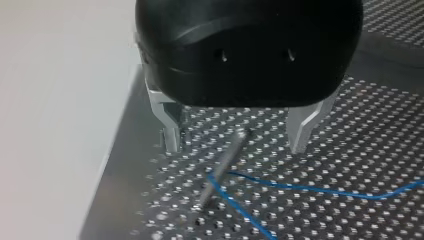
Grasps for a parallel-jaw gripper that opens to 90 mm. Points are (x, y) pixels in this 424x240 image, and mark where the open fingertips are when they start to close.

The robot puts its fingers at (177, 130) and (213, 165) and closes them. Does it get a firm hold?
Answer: No

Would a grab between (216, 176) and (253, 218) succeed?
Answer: No

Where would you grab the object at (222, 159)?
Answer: [[212, 143], [247, 170]]

